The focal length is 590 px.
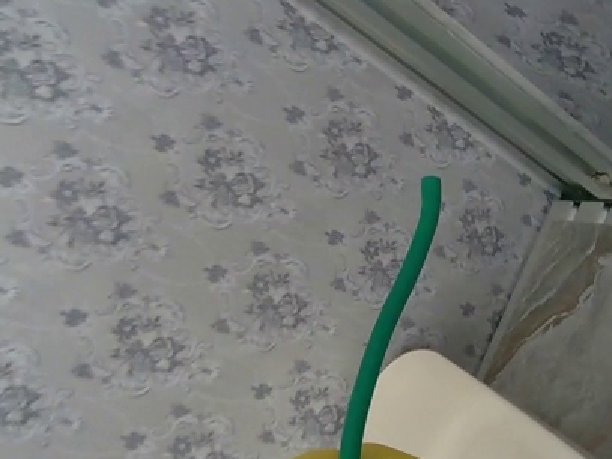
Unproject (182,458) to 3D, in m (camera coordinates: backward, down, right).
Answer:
(-0.379, 0.149, -0.080)

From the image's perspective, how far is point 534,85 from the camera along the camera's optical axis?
1.341 feet

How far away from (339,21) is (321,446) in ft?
0.963

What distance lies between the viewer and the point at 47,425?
34.9 centimetres

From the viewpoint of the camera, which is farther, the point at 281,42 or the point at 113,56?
the point at 281,42

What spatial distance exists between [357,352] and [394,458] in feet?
1.124

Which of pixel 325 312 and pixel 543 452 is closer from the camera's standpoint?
pixel 543 452

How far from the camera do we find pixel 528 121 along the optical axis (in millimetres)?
429

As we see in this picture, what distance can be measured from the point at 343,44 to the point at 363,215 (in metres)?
0.117

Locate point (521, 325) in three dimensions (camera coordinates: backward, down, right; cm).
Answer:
(-42.0, 7.1, 15.8)

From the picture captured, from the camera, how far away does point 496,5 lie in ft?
1.143

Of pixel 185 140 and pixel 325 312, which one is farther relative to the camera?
pixel 325 312

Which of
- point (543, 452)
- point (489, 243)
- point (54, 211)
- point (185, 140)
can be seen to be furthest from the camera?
point (489, 243)

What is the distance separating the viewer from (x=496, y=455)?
14.78 inches

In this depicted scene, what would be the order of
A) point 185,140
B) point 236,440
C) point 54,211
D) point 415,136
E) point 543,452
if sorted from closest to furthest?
point 543,452
point 54,211
point 185,140
point 236,440
point 415,136

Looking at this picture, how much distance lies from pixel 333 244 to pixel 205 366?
0.118 meters

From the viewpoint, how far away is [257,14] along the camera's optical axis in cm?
38.0

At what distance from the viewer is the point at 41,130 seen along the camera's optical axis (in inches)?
13.37

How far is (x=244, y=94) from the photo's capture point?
0.380 m

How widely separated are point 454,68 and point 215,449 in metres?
0.305

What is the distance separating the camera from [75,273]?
1.148ft

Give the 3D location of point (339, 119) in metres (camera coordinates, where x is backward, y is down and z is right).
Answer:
(-0.406, -0.075, 0.023)

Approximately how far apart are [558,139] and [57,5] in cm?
34.7
